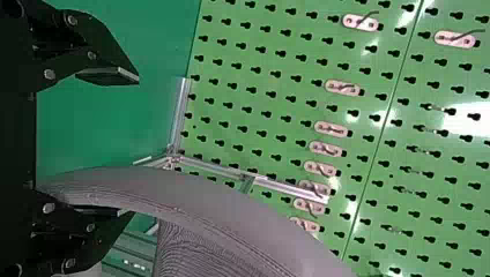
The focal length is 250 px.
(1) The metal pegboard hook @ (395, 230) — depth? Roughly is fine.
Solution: 58 centimeters.
